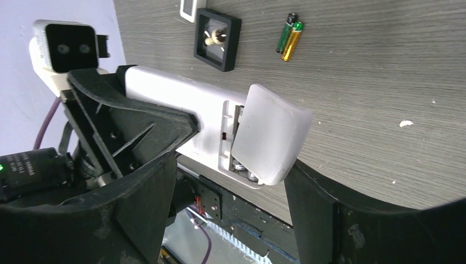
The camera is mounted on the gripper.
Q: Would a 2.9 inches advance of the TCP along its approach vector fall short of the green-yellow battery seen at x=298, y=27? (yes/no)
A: yes
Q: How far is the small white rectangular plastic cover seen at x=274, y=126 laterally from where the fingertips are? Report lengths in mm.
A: right 23 millimetres
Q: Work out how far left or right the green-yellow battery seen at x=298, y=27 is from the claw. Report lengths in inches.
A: right 2.8 inches
